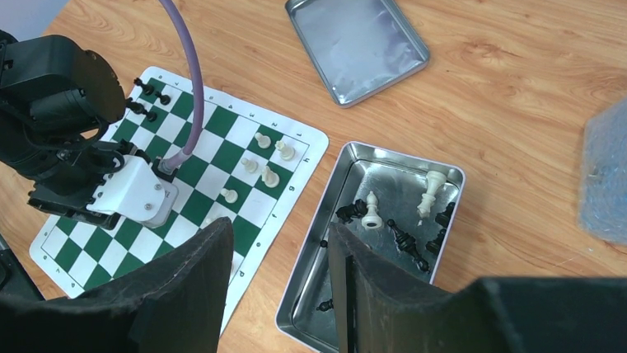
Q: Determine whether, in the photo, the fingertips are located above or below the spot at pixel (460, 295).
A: The fingertips appear above the spot at pixel (460, 295) in the photo.
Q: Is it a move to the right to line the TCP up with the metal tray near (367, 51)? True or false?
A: True
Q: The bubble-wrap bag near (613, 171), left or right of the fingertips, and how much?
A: That's 9.5 in right.
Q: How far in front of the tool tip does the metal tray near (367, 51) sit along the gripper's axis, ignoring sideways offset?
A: Roughly 12.5 in ahead of the tips.
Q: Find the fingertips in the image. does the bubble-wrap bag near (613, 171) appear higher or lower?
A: The bubble-wrap bag near (613, 171) is higher in the image.
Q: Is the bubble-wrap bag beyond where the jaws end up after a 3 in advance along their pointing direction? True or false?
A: True
